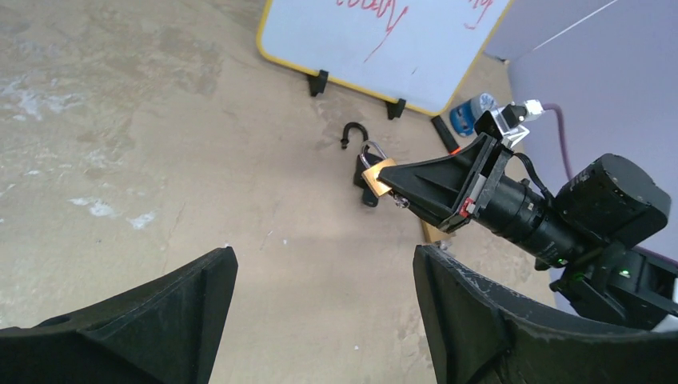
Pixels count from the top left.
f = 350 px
**How far should the hand move laterally to line up with the small brass padlock at pixel x=380, y=188 in cm?**
4.6 cm to the right

**Please tell me the depth of the small brass padlock at pixel x=380, y=188 as seen from the camera. I need it in cm.**
36.0 cm

